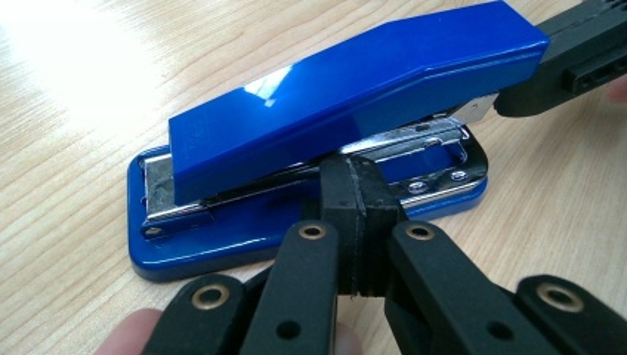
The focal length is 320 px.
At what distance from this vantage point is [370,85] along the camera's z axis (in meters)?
0.08

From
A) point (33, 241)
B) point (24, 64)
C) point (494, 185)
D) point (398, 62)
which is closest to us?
point (398, 62)

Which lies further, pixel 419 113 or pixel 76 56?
pixel 76 56

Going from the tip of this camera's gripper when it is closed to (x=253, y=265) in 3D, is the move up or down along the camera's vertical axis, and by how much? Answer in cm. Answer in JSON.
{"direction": "down", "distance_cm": 2.8}

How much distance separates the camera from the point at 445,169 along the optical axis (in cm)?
11.9

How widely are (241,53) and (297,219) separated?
11.1cm

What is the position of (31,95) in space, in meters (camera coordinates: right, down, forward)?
(-0.129, -0.038, 0.146)

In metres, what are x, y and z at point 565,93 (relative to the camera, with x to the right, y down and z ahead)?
(0.087, -0.029, 0.109)

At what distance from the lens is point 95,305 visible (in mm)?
99

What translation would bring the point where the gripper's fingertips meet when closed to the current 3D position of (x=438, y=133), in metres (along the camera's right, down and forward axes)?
(0.036, -0.018, 0.006)

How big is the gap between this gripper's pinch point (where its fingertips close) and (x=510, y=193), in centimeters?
7.6

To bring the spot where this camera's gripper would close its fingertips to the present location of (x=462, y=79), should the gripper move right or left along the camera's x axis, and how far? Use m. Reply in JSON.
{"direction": "right", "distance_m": 0.030}

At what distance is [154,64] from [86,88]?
0.03 meters

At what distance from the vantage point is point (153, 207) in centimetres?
9.8

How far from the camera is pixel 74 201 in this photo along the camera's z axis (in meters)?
0.12

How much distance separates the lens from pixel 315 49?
180 mm

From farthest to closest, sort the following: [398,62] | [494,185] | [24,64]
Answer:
[24,64], [494,185], [398,62]

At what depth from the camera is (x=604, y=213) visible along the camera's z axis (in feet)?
0.43

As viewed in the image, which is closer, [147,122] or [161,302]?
[161,302]

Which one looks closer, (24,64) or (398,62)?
(398,62)

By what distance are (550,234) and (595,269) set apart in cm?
1.8

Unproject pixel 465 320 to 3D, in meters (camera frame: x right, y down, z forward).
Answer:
(0.018, 0.017, 0.039)

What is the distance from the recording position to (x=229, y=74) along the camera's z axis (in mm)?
163

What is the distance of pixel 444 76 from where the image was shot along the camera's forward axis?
8.4cm

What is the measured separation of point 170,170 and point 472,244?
0.364 ft

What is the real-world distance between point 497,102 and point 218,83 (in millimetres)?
123

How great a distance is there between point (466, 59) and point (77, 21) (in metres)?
0.21
